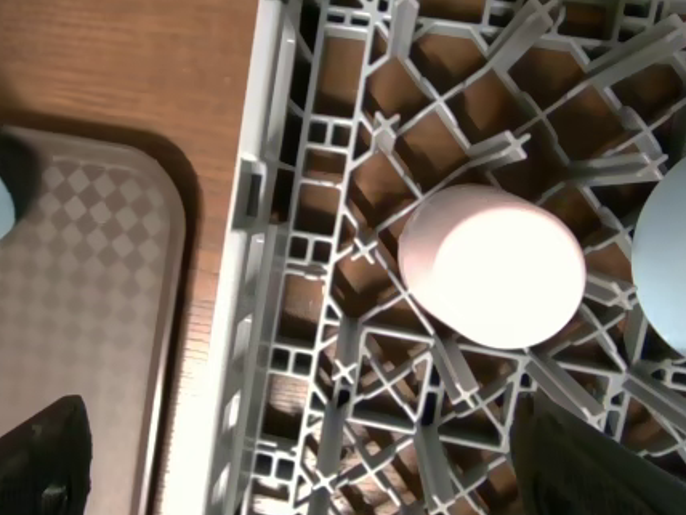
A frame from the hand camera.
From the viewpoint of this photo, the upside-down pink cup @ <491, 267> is 20.2 cm away.
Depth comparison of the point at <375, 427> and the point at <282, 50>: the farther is the point at <375, 427>.
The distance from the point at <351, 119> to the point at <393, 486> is 22.1 cm.
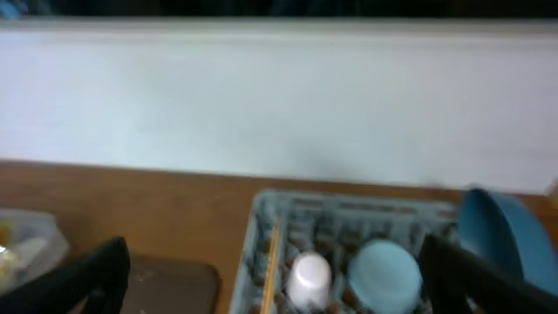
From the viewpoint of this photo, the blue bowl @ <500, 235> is 43.5 cm away.
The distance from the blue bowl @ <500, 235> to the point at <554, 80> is 30.7 cm.
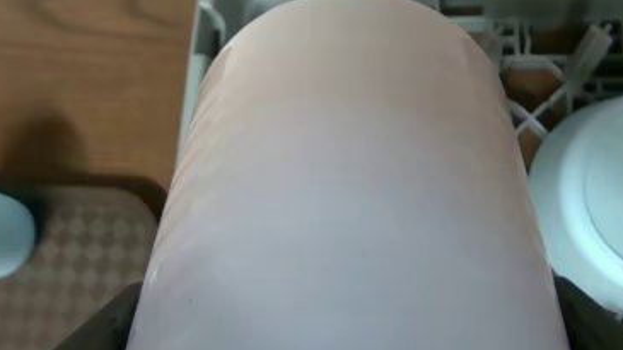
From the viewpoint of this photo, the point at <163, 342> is 7.6 cm away.
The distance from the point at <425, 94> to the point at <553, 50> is 30.0 cm.
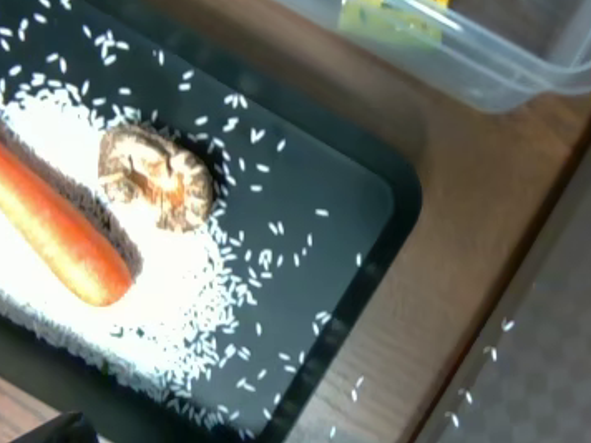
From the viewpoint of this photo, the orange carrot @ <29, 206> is 27.9 cm away.
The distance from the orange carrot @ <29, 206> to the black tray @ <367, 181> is 16.9 cm.
